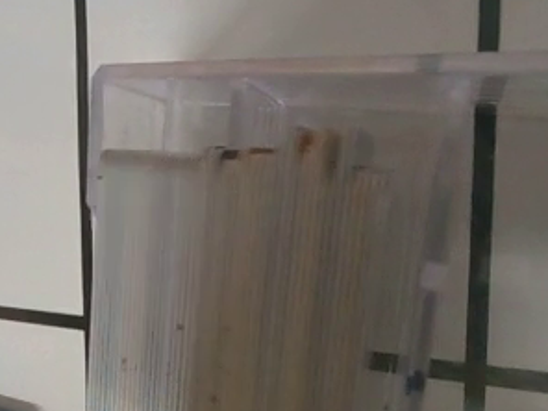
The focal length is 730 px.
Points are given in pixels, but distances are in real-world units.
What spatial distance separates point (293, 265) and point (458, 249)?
6.8cm

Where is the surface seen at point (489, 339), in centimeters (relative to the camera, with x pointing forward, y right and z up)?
(14.1, 4.1, -2.6)

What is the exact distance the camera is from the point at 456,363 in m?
0.144

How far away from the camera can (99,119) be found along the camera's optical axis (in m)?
0.185

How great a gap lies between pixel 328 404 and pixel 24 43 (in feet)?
0.496

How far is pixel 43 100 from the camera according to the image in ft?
0.638

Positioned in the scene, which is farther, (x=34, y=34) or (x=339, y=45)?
(x=34, y=34)

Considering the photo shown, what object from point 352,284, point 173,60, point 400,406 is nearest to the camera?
point 352,284

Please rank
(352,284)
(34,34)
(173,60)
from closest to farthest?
(352,284)
(173,60)
(34,34)

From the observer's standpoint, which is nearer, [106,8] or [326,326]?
[326,326]

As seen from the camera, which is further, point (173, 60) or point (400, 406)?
point (173, 60)

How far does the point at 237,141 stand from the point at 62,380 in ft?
0.282

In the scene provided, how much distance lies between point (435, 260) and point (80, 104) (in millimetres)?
99

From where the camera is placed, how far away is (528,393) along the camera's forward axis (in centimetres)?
13.7

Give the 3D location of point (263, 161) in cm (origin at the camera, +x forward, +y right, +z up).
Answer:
(8.6, -0.1, 0.5)

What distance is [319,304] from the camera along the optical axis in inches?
3.26

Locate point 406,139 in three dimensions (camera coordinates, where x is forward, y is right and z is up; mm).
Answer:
(148, 26, 12)

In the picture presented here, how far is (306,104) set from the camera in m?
0.161

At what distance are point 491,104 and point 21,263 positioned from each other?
0.131m

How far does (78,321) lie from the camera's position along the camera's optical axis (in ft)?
0.627

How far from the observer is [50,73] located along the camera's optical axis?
0.193 metres

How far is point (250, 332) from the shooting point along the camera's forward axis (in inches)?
3.39

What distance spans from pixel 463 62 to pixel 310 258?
7.5cm
